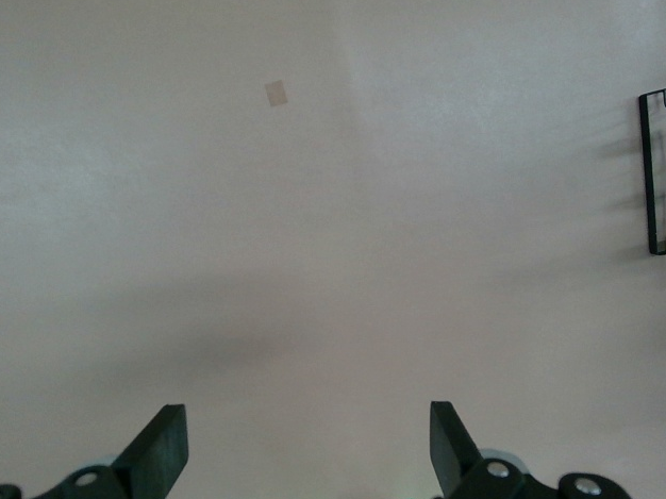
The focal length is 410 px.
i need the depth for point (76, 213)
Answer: 56.7 centimeters
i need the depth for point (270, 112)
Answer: 55.0 centimeters
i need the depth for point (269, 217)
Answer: 57.3 centimeters
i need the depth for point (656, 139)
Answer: 56.5 centimeters
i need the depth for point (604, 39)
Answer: 54.3 centimeters
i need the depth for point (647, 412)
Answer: 63.3 centimeters
